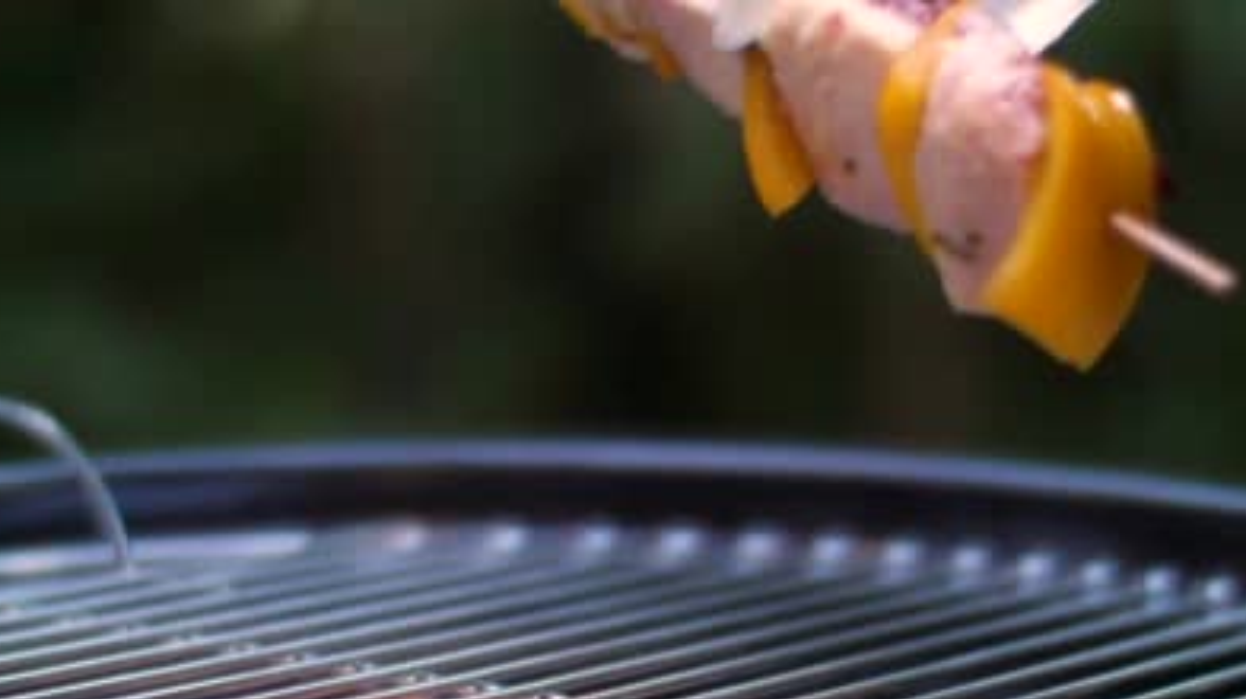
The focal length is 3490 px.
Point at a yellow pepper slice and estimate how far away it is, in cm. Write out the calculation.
Pixel: (1075, 227)
Opposite edges: (1056, 354), (1104, 84)
Apparent size = √((1104 - 1056)² + (354 - 84)²) = 274 px
Physical size ≈ 5.0 cm
Distance from the camera = focal length · physical size / apparent size = 3490 · 5.0 / 274 = 63.7 cm
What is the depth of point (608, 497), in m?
0.94
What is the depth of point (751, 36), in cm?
68.5
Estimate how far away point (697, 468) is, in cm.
93.8
